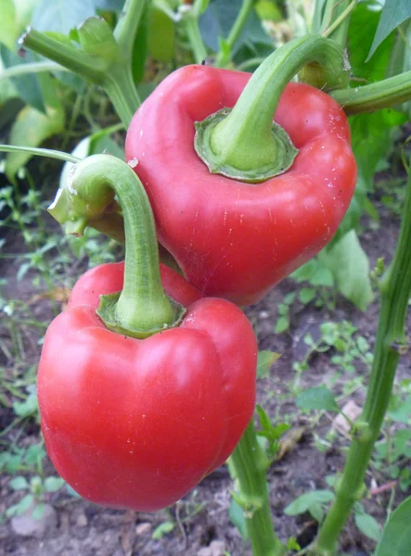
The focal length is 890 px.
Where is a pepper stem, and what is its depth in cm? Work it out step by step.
Location: (139, 244)
Edge pixels: (89, 157), (154, 333)
Apparent span = sqrt((154 - 89)**2 + (333 - 157)**2) = 188 px
Physical span ~ 6.4 cm
Distance from the camera = focal length * physical span / apparent span = 890 * 6.4 / 188 = 30.3 cm
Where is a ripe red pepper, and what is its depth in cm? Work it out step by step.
Location: (135, 380)
Edge pixels: (113, 157), (158, 508)
Apparent span = sqrt((158 - 113)**2 + (508 - 157)**2) = 354 px
Physical span ~ 12.2 cm
Distance from the camera = focal length * physical span / apparent span = 890 * 12.2 / 354 = 30.7 cm
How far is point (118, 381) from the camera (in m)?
0.302
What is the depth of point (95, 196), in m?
0.300
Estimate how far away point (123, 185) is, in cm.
29.6
